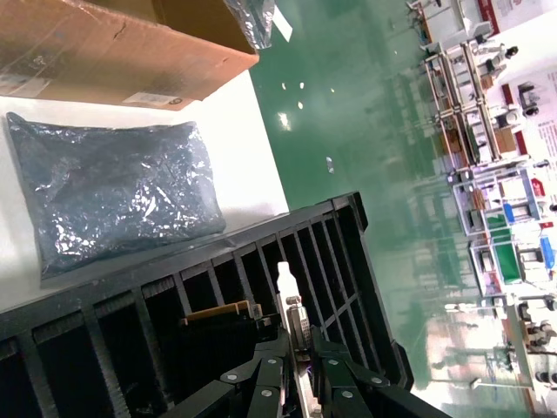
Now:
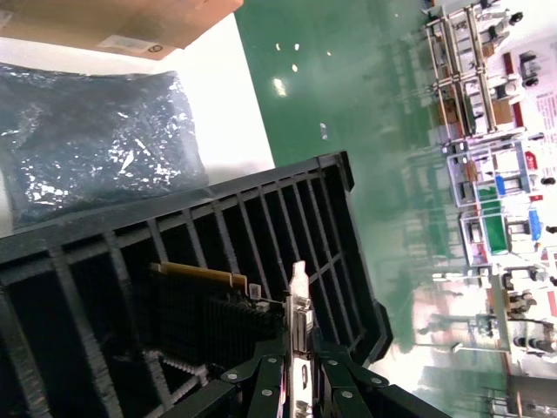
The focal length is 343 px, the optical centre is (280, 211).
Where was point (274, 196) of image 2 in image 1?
[290, 239]
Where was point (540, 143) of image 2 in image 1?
[545, 170]
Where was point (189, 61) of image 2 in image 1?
[207, 111]
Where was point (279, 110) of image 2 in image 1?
[286, 144]
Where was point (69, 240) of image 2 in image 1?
[101, 298]
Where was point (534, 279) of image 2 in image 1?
[552, 308]
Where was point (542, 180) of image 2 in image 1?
[551, 207]
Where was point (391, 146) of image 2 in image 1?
[396, 177]
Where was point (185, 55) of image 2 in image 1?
[203, 105]
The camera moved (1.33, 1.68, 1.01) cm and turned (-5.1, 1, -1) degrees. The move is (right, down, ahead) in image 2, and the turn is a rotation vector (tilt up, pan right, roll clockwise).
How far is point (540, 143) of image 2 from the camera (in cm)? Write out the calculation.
Same point in image 1: (545, 170)
Lens distortion: small
With the camera's turn undone = (545, 170) rotated by (5.1, -1, 1) degrees = (540, 144)
Disparity in y = 144 - 143 = 1 px, too small to triangulate
Depth by eye ≈ 555.3 cm
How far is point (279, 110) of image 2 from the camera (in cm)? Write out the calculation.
Same point in image 1: (286, 144)
Lens distortion: small
With the camera's turn undone = (286, 144) rotated by (5.1, -1, 1) degrees = (282, 112)
Disparity in x = 282 - 279 = 3 px, too small to triangulate
Depth by eye ≈ 204.1 cm
